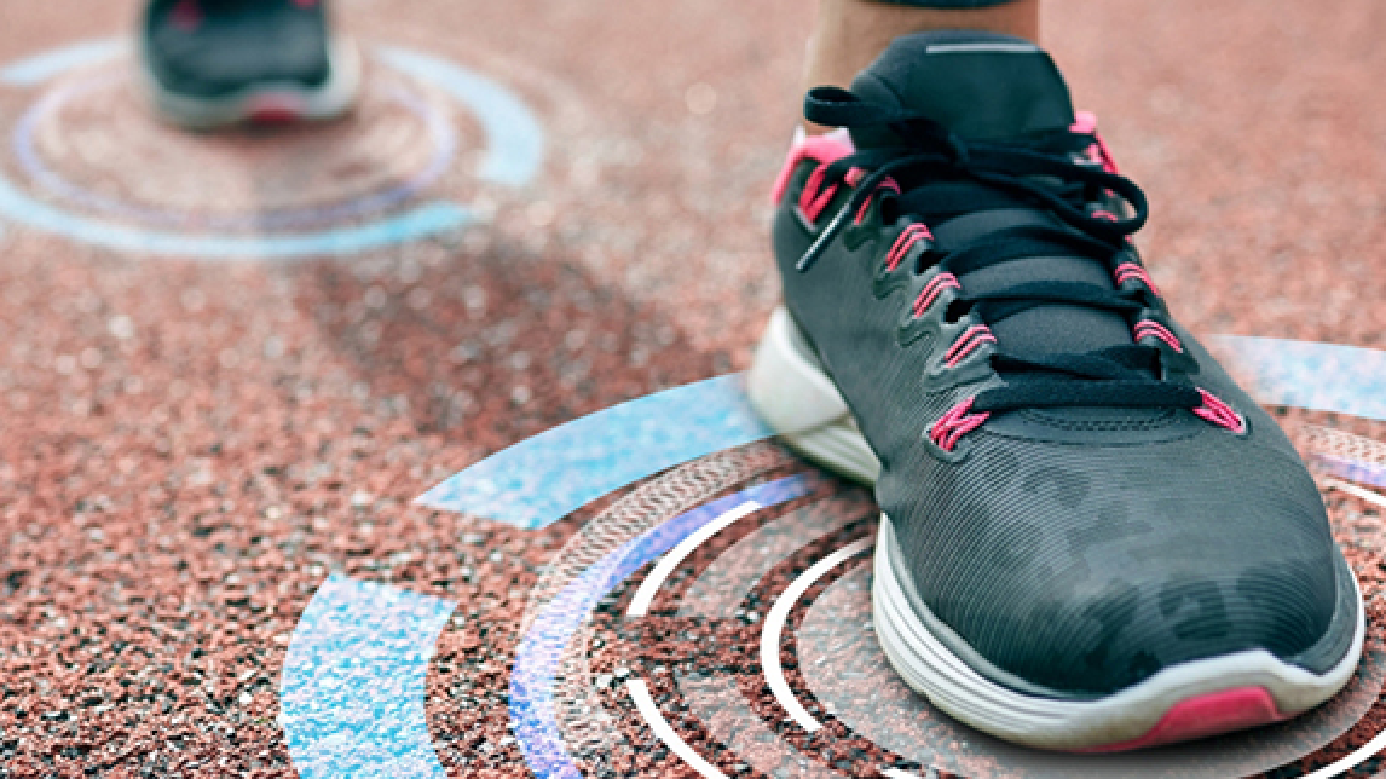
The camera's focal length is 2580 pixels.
<question>If I'm looking through this camera, how far away is the black running shoe @ (x=1038, y=419)? I need it in m. Number only.</question>
<answer>0.625</answer>
<question>When you look at this photo, can you tell me which of the two, the point at (x=690, y=298) or the shoe toe cap @ (x=1133, y=572), is positioned farther away from the camera that took it?</question>
<answer>point at (x=690, y=298)</answer>
<question>What's the straight distance from the shoe toe cap @ (x=1133, y=572) over to the shoe's mesh upper @ (x=1055, y=482)? I need it in m. Number only.</question>
<answer>0.035</answer>
<question>Between the point at (x=177, y=327) and the shoe's mesh upper @ (x=1055, y=482), which is nearer the lens?</question>
<answer>shoe's mesh upper @ (x=1055, y=482)</answer>
<question>What distance separates the point at (x=177, y=327) from the rubber outsole @ (x=951, y=656)? I need it in m. Number only.</question>
<answer>0.354</answer>
<question>Quick one: depth of the rubber outsole @ (x=951, y=656)? I need it in m. Number only.</question>
<answer>0.600</answer>
